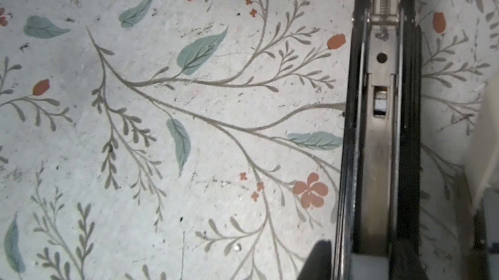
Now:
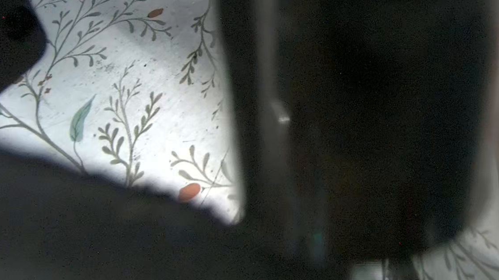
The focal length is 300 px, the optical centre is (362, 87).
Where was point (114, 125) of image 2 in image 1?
[52, 249]
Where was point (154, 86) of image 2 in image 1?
[78, 195]
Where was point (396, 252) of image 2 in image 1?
moved
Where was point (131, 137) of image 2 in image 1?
[77, 261]
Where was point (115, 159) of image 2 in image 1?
out of view
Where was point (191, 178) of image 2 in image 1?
out of view
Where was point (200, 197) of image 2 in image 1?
out of view
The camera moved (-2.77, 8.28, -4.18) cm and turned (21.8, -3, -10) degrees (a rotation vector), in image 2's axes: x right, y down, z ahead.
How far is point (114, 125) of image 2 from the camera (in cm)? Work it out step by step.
In image 1: (52, 249)
Lens distortion: small, but non-square pixels can throw off triangulation
Depth ≈ 16.8 cm
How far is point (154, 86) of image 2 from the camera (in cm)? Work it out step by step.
In image 1: (78, 195)
Lens distortion: small, but non-square pixels can throw off triangulation
Depth ≈ 17.8 cm
